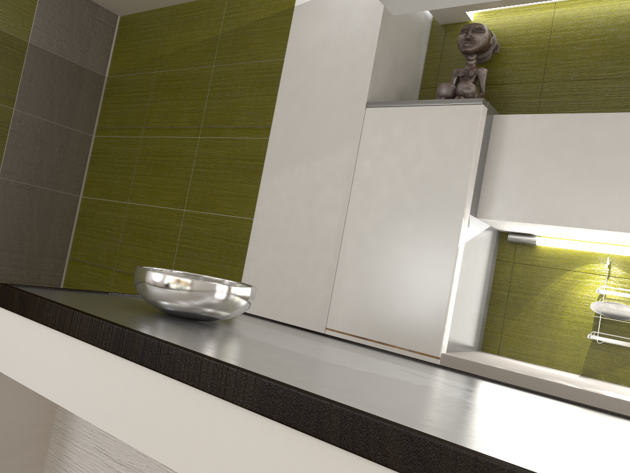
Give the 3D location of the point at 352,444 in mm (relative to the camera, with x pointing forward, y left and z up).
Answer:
(719, -49, -274)

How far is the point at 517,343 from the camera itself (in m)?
2.36

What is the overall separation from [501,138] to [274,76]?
120 cm

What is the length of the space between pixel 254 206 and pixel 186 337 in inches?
66.3

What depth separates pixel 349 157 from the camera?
96.3 inches

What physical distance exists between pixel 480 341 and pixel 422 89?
1298 mm

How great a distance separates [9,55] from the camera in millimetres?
3184

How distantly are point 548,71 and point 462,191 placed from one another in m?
0.82

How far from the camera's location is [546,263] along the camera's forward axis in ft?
7.68

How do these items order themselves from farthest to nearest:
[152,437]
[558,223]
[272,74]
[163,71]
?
[163,71]
[272,74]
[558,223]
[152,437]

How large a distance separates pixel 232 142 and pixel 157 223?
26.9 inches

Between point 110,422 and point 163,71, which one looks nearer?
point 110,422

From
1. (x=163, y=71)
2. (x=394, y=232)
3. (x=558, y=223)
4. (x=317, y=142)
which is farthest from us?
(x=163, y=71)

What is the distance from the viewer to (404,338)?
2161mm

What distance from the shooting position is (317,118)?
2.59 metres

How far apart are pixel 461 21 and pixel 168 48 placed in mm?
1746

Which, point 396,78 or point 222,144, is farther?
point 222,144

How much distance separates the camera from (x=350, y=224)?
2.39 meters

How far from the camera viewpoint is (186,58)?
3.22 metres

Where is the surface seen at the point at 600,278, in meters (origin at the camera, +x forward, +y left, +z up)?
(2.21, -1.16, -0.17)

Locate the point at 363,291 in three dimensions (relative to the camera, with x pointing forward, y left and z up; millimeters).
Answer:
(2299, -206, -232)

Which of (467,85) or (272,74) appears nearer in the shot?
(467,85)

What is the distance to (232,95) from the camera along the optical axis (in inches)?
116
